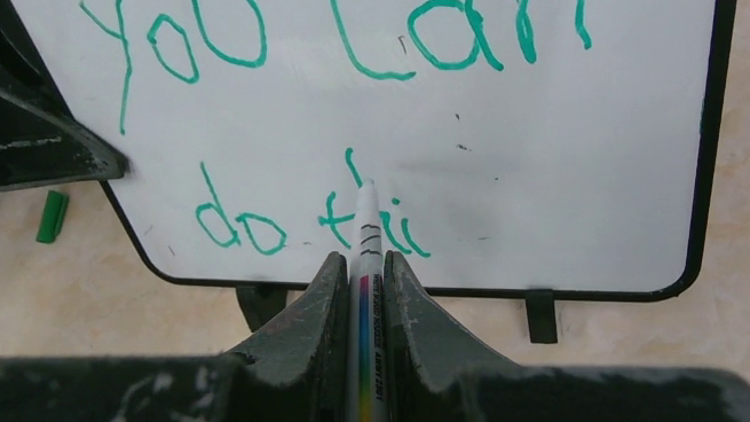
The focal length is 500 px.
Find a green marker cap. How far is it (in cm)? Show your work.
Pixel: (50, 216)
Opposite edges: (46, 243), (59, 192)
Size in pixels = √((59 - 46)² + (243 - 192)²) = 53 px
Physical size ≈ 4.1 cm
Distance from the camera = focal length · physical size / size in pixels = 500 · 4.1 / 53 = 38.7 cm
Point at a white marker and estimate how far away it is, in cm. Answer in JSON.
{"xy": [365, 317], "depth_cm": 10.0}
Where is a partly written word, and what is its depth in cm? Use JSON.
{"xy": [242, 227], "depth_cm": 26.7}
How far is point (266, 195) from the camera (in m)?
0.25
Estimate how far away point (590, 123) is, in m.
0.18
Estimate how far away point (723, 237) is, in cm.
24.9
